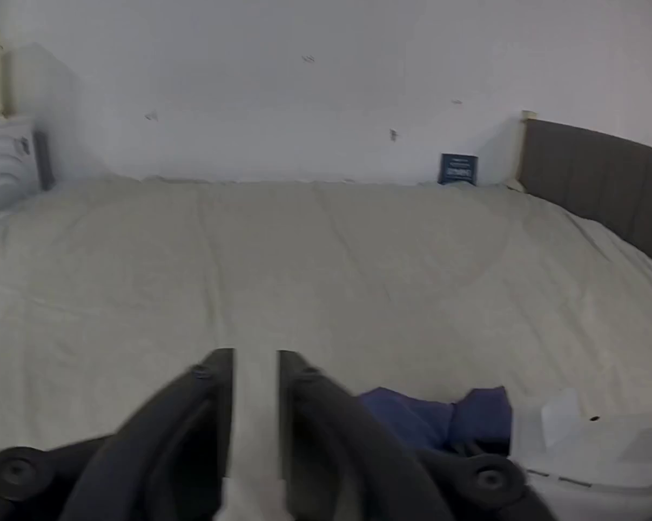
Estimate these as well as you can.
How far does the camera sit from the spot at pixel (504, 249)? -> 62.4 cm
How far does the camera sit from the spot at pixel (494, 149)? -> 117.9 cm
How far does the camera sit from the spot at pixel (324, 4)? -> 86.3 cm
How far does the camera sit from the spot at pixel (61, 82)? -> 85.1 cm
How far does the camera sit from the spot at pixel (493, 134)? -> 114.8 cm
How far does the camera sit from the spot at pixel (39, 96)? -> 85.3 cm
